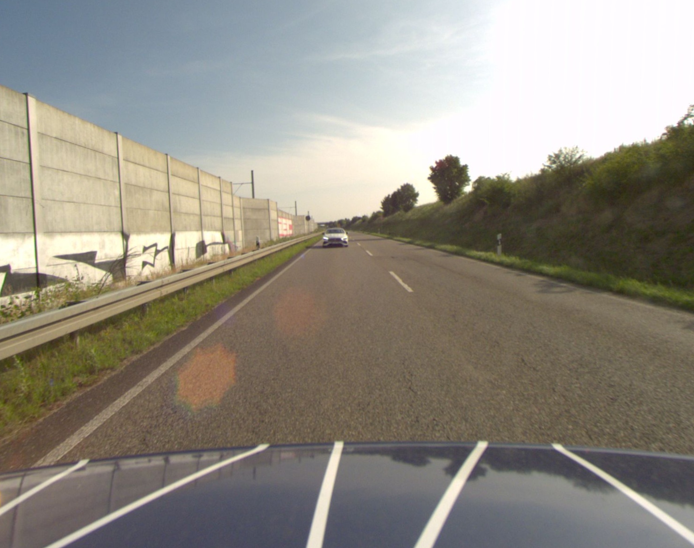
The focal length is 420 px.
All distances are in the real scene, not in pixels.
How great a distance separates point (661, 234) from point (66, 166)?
18.8m

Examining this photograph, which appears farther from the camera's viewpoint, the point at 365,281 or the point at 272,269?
the point at 272,269

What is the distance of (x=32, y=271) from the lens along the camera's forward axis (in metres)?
12.1

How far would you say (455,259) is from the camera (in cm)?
1741

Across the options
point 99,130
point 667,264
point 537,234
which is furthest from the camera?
point 537,234

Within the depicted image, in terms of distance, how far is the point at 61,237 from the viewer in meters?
13.3

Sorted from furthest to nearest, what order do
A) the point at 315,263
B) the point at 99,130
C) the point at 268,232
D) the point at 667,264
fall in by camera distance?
the point at 268,232, the point at 315,263, the point at 99,130, the point at 667,264

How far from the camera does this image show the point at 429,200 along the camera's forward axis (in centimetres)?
6877

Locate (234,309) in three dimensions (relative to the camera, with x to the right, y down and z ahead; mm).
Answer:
(-2347, 707, 8885)

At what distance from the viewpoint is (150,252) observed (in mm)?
19475

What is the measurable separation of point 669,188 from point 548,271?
22.4 feet

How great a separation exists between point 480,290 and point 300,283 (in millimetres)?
5150

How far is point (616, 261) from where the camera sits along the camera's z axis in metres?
13.3

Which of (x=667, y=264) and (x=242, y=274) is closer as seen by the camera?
(x=667, y=264)

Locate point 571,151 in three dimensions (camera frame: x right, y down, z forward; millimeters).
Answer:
(13205, -7276, 24705)

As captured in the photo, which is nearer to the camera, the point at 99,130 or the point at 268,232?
the point at 99,130

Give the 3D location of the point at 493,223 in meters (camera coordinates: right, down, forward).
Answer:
(9.73, -3.46, 28.26)

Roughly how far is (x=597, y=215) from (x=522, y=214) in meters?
7.87

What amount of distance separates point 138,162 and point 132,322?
13.7 meters

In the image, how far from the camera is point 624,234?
47.5ft

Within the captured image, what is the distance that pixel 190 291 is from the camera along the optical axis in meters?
8.74

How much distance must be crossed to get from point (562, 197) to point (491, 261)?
10.3m

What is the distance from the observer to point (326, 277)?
13.5 meters
